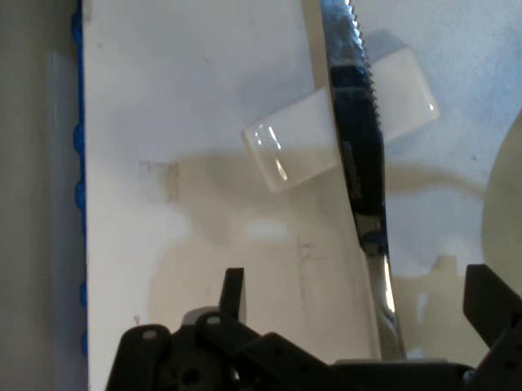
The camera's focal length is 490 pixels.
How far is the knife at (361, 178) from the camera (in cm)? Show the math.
Physical span ~ 1.5 cm
Edges: (346, 181), (384, 175)
Span in the image = sqrt((384 - 346)**2 + (181 - 175)**2) = 38 px
Depth = focal length * physical span / span in the image = 490 * 1.5 / 38 = 19.3 cm
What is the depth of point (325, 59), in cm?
20.7
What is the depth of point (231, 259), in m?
0.228
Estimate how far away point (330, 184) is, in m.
0.214
